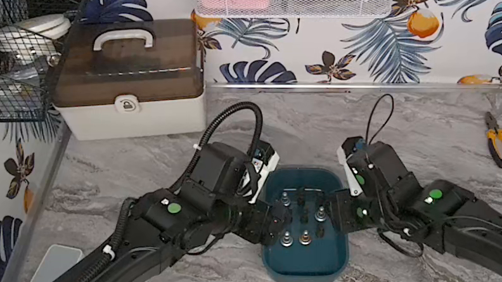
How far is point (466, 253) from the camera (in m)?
0.56
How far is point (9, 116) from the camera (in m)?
0.80
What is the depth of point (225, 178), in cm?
61.6
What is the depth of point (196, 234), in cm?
55.9
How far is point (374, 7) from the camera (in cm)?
92.8
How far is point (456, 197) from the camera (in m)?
0.59
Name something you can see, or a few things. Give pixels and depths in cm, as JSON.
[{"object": "white storage case brown lid", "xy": [125, 78], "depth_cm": 104.1}, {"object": "orange black pliers", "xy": [495, 135], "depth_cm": 113.4}]
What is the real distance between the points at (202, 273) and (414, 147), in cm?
56.7
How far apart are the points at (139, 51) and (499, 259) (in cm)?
82.7
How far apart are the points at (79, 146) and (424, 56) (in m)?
0.88
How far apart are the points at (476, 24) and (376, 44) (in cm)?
23.6
